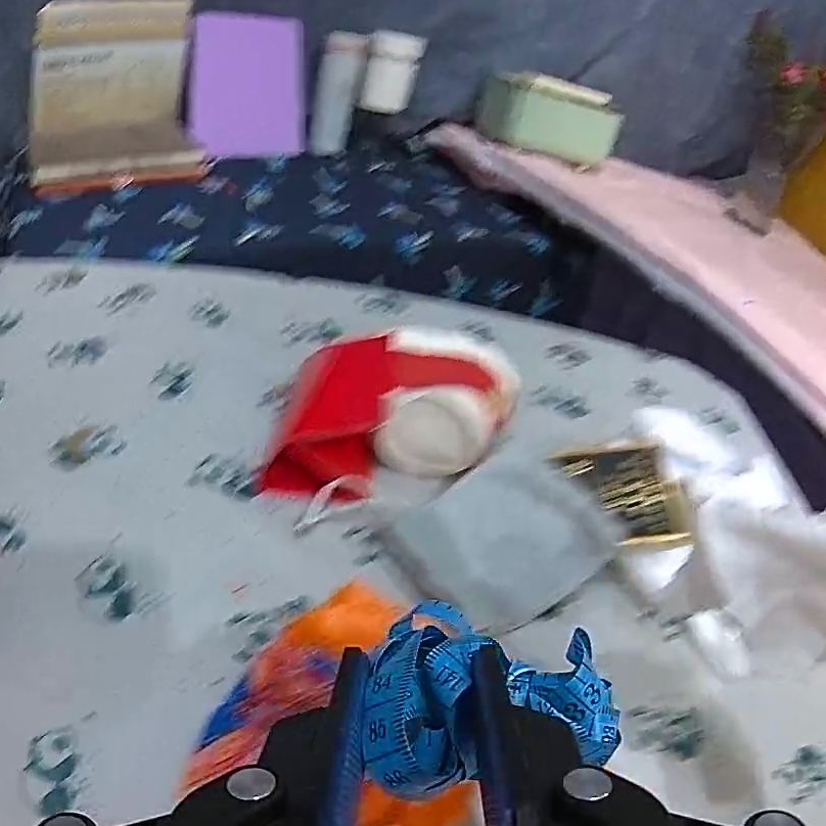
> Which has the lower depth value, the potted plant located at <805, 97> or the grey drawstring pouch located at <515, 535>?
The grey drawstring pouch.
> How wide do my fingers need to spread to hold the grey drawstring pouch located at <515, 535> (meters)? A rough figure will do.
0.09 meters.
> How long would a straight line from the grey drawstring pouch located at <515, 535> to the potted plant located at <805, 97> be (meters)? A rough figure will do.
1.09 meters.
